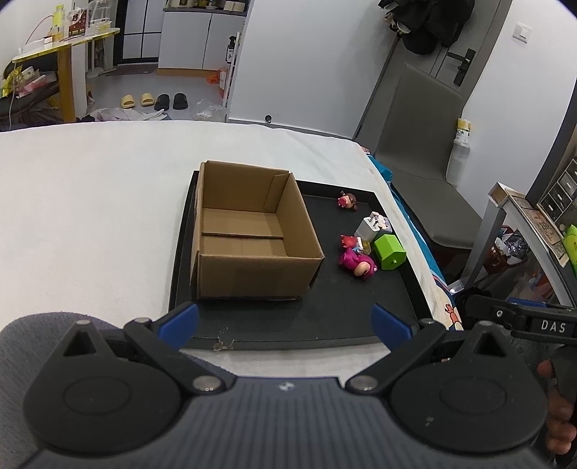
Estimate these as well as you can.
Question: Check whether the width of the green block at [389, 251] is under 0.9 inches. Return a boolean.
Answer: false

